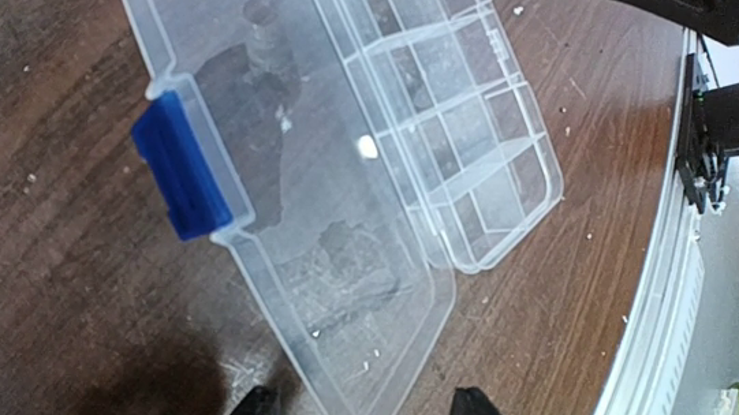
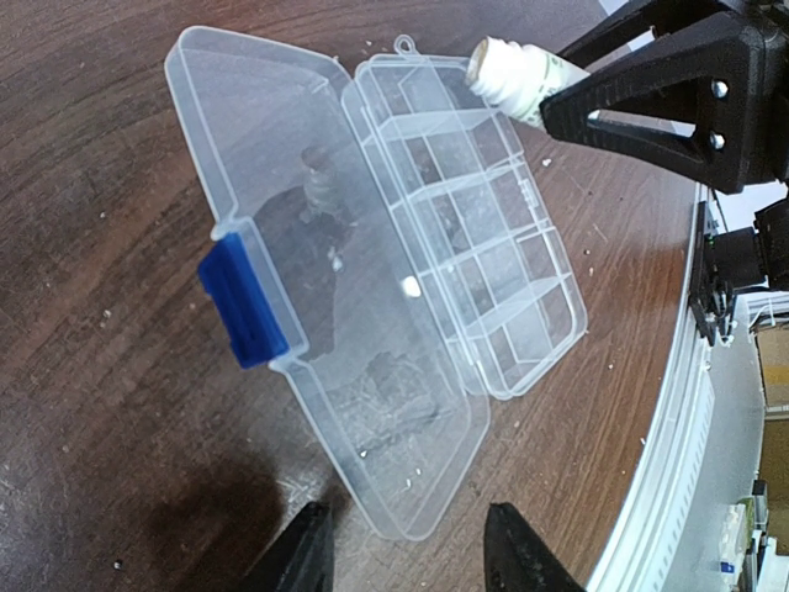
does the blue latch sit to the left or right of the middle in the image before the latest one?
Left.

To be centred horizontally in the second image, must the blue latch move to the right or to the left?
Right.

